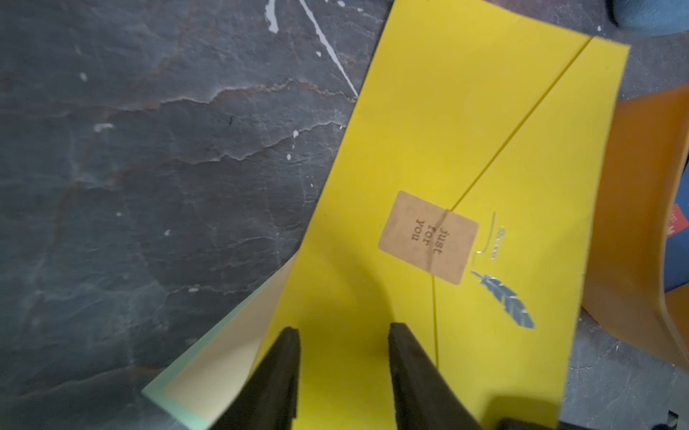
Operator: Set the gripper width for the brown seal sticker: how wide is it?
Robot: around 0.028 metres
Operator: Report the longest visible dimension of the brown seal sticker.
Robot: around 0.041 metres
Operator: Find the real distance, not the image one, between the brown seal sticker at pixel (x=429, y=236) and the yellow envelope at pixel (x=479, y=124).
Robot: around 0.056 metres
Operator: Find the depth of the yellow envelope at pixel (x=479, y=124).
Robot: around 0.115 metres
Operator: Camera distance of the brown seal sticker?
Robot: around 0.110 metres
